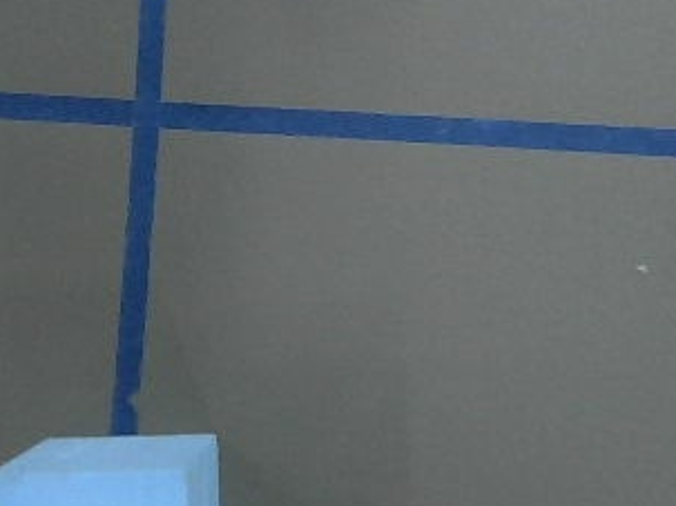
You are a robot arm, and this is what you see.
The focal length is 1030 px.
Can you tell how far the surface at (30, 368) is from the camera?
It's 0.372 metres away.
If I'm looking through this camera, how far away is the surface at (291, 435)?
0.369 metres or so.
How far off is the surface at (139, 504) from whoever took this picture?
Around 0.306 metres.
